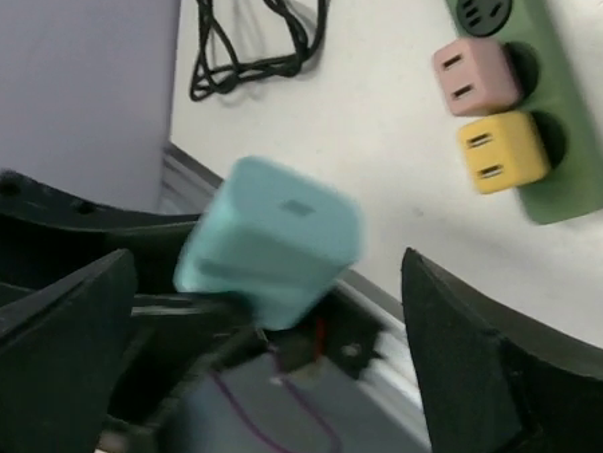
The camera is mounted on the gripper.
Prompt: Which horizontal direction in the frame leads the teal plug seen at [278, 233] to the yellow plug seen at [501, 145]?
Response: Right

Prompt: is the yellow plug seen at [501, 145] closer to the camera than the teal plug seen at [278, 233] or farther? one word please
Response: Farther

Prompt: Considering only the image's vertical axis, to reach the teal plug seen at [278, 233], which way does the yellow plug seen at [501, 145] need to move?
Response: Down

